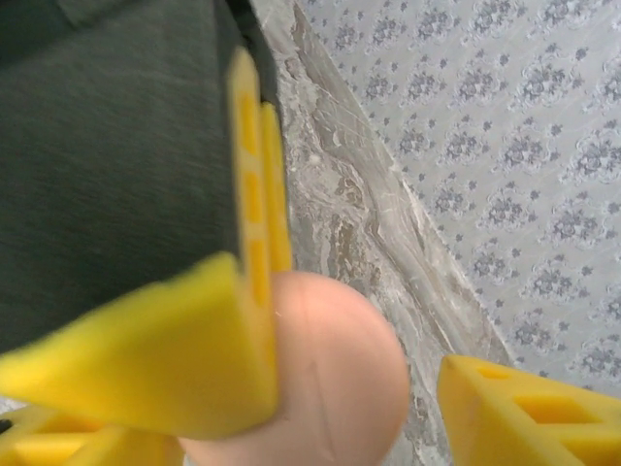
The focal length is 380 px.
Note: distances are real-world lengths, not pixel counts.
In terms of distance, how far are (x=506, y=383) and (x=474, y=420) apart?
0.010 metres

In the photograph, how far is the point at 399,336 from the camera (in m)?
0.458

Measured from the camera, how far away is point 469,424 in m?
0.079

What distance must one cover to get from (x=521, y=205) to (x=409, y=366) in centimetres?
24.7

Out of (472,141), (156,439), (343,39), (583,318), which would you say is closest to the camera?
(156,439)

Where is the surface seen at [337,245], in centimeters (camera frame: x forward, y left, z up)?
(47.4, -3.1, -1.6)

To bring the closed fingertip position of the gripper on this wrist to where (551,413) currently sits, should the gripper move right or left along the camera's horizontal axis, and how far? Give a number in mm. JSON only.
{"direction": "right", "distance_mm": 45}

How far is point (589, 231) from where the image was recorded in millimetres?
433

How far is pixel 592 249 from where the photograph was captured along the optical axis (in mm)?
435

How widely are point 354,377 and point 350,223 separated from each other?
0.427 meters

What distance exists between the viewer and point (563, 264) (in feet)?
1.508

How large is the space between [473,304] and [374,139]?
0.304 metres

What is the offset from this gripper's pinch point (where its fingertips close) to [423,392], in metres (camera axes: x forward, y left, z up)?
(0.344, -0.128, -0.150)

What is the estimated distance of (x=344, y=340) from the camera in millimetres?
82

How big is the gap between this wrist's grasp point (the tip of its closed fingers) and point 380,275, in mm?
407

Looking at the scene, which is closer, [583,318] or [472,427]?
[472,427]

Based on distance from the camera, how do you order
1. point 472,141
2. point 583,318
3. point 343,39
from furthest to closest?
1. point 343,39
2. point 472,141
3. point 583,318

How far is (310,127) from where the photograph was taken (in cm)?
55.6

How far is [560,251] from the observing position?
1.505ft

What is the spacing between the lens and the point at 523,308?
50.4 centimetres

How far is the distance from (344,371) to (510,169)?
18.89 inches

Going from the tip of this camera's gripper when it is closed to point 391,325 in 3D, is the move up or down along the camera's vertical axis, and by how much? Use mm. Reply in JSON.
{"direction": "down", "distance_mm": 77}

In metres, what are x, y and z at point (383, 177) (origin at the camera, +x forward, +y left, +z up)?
(0.596, -0.112, 0.087)

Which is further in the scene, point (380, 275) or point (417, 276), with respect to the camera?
point (417, 276)

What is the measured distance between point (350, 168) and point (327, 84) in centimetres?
17.4

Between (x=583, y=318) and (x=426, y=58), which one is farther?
(x=426, y=58)

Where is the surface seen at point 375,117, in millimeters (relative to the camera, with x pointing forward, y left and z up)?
(655, -110, 198)
